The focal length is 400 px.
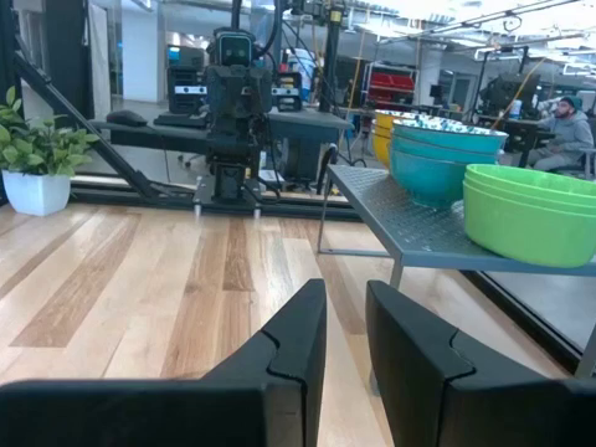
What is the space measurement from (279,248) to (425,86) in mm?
4197

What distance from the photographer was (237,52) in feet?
1.890

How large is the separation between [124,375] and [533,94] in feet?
15.785

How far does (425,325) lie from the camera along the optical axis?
7.6 cm

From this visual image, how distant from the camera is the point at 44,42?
3479 mm

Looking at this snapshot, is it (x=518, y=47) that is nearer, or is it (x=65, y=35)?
(x=65, y=35)

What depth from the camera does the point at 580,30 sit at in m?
3.904

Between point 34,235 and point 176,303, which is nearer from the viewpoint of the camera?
point 176,303

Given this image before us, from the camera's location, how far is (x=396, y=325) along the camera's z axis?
7.9 centimetres

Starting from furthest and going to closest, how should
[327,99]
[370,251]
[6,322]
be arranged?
1. [327,99]
2. [370,251]
3. [6,322]

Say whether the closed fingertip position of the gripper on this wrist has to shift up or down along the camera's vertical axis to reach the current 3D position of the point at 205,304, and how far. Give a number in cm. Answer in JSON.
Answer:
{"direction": "down", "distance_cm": 7.2}

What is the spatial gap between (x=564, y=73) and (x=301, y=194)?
4.468 m

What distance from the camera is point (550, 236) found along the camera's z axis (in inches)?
11.31

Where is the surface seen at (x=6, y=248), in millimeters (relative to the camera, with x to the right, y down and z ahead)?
(-376, 33, 524)

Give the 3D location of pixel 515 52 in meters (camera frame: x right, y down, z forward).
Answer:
(2.243, -1.754, 4.062)

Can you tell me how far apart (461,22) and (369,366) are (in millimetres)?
4503

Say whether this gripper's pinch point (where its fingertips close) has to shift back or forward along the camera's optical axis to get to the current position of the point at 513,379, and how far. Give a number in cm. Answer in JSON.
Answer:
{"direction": "back", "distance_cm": 5.3}

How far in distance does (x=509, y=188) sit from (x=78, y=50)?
4.343 meters

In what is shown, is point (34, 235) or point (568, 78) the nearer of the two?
point (34, 235)

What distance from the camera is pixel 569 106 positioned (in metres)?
3.780

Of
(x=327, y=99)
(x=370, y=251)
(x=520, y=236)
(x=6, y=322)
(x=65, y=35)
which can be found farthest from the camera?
(x=65, y=35)

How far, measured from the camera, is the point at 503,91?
4171 millimetres

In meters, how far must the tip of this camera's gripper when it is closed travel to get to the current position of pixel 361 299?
0.408

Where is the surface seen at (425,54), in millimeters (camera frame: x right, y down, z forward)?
(1341, -1780, 4195)

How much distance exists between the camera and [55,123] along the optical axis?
2.155 feet

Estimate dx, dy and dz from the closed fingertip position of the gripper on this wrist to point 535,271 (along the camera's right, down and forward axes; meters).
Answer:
(0.175, 0.018, 0.202)

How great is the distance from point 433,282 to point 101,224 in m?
0.517
